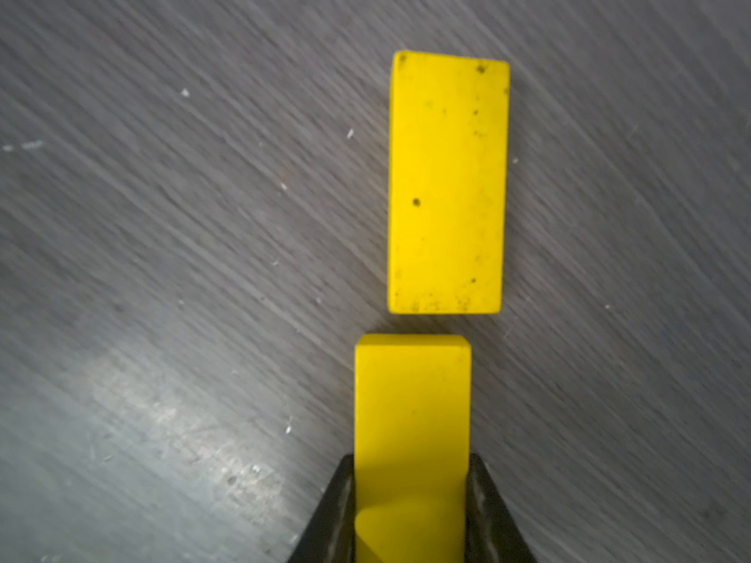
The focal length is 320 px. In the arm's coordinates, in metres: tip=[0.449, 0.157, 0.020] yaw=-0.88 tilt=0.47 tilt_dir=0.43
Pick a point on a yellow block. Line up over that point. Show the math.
Yellow block: pixel (412, 395)
Going straight down, the gripper lands at: (418, 469)
Gap right in the image ≈ -0.004 m
Gap up in the image ≈ 0.025 m
Image right, in the arm's axes = (cos(yaw), sin(yaw)) = (cos(-0.88), sin(-0.88)) = (0.637, -0.771)
Image up, in the arm's axes = (-sin(yaw), cos(yaw)) = (0.771, 0.637)
Move = gap right × image right + gap up × image up = -0.004 × (0.637, -0.771) + 0.025 × (0.771, 0.637) = (0.017, 0.019) m
Goal = tip + move = (0.449, 0.157) + (0.017, 0.019) = (0.466, 0.176) m
Distance to move = √(0.017² + 0.019²) = 0.025 m
Lined up before moving (within 0.02 m)? 0.025 ≥ 0.02, so no
